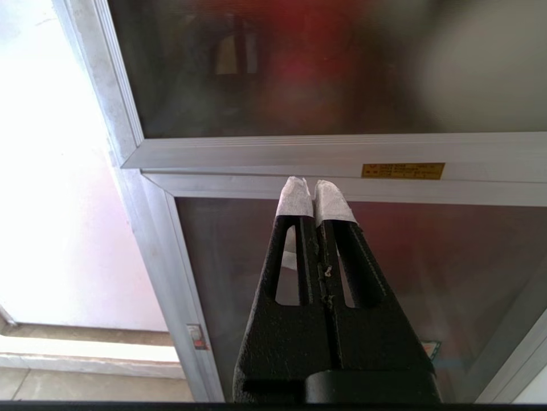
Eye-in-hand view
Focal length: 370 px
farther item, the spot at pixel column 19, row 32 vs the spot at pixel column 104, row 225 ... The spot at pixel column 104, row 225
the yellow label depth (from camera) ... 389 mm
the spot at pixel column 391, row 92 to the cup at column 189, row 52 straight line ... No cup in this image
